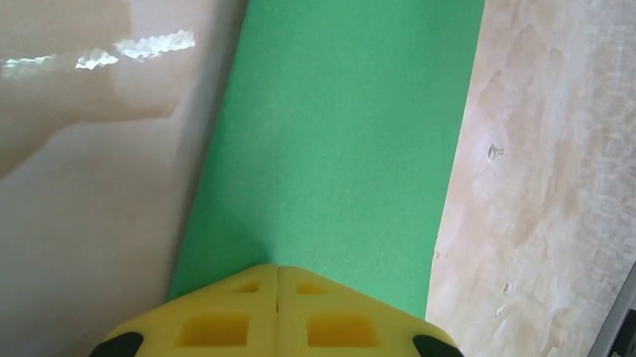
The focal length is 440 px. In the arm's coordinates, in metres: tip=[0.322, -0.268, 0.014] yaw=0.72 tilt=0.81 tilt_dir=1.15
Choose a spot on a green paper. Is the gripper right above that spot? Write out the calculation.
Green paper: pixel (323, 181)
Where the gripper would land: (270, 284)
Error right in the image ≈ 0.015 m
Error up in the image ≈ 0.020 m
Image right, in the arm's axes = (cos(yaw), sin(yaw)) = (cos(0.72), sin(0.72)) = (0.752, 0.659)
Image up, in the arm's axes = (-sin(yaw), cos(yaw)) = (-0.659, 0.752)
Move = error right * image right + error up * image up = 0.015 * (0.752, 0.659) + 0.020 * (-0.659, 0.752) = (-0.002, 0.025) m
Target = tip + move = (0.322, -0.268) + (-0.002, 0.025) = (0.320, -0.243) m
Distance to move = sqrt((-0.002)^2 + 0.025^2) = 0.025 m
Lined up (within 0.02 m)? 0.025 >= 0.02, so no
